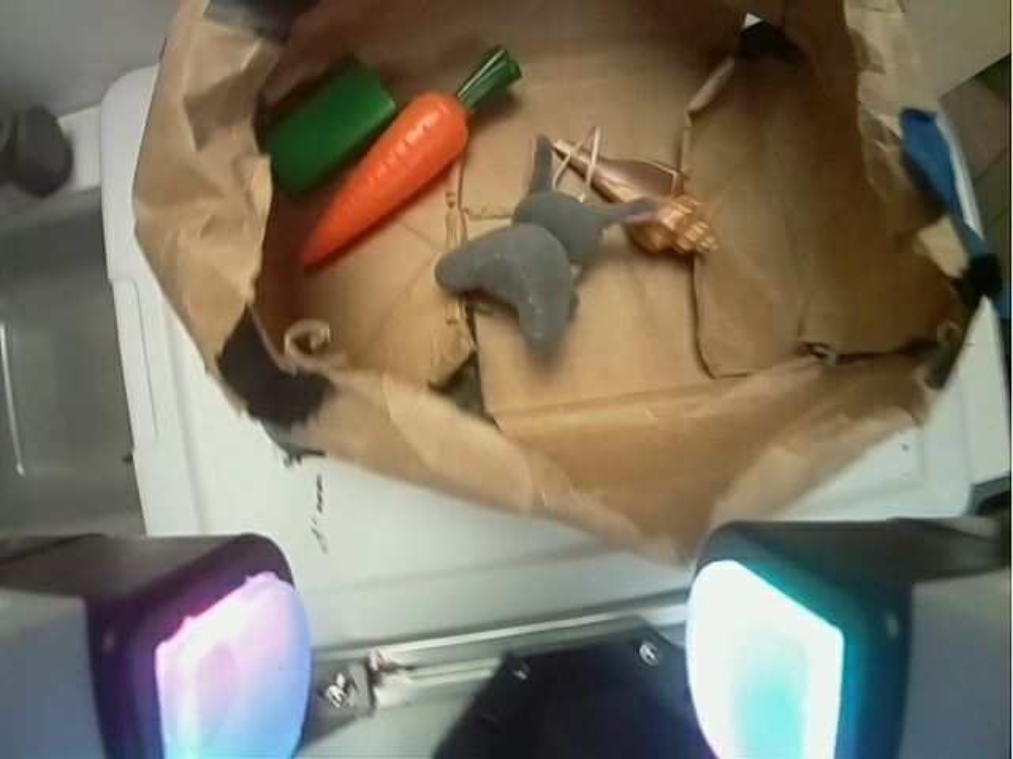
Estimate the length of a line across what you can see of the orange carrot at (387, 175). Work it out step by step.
True size ≈ 12.6 cm
Edge pixels: (303, 260), (508, 55)
Apparent size = √((508 - 303)² + (260 - 55)²) = 290 px
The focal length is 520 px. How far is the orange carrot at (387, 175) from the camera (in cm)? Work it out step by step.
Distance = focal length · true size / apparent size = 520 · 12.6 / 290 = 22.6 cm
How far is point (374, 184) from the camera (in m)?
0.22
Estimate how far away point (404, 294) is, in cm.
23.8
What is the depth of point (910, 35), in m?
0.14
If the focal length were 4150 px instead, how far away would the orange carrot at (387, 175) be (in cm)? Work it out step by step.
Distance = focal length · true size / apparent size = 4150 · 12.6 / 290 = 180.3 cm
